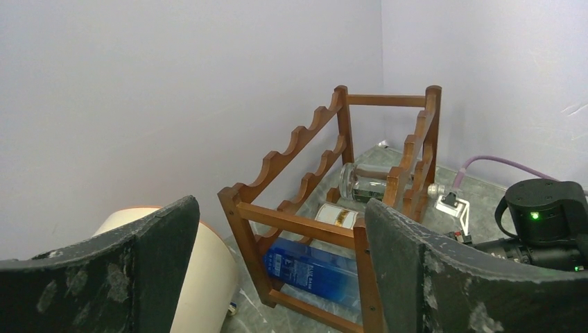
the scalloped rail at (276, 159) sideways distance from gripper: 2.5 centimeters left
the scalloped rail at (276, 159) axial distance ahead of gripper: 24.9 centimeters
